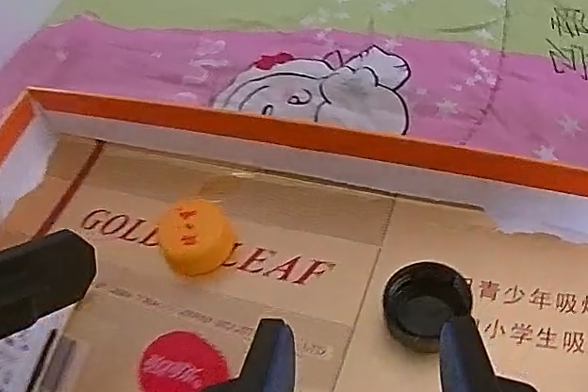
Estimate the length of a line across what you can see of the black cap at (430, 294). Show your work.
Real size ≈ 3.1 cm
Edges: (392, 338), (454, 269)
Apparent size = √((454 − 392)² + (338 − 269)²) = 93 px
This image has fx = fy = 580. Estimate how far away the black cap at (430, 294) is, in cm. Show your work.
Depth = focal length × real size / apparent size = 580 × 3.1 / 93 = 19.3 cm
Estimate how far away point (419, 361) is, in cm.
18.6
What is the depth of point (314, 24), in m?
0.308
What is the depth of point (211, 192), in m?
0.238
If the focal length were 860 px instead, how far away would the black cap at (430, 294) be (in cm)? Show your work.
Depth = focal length × real size / apparent size = 860 × 3.1 / 93 = 28.7 cm
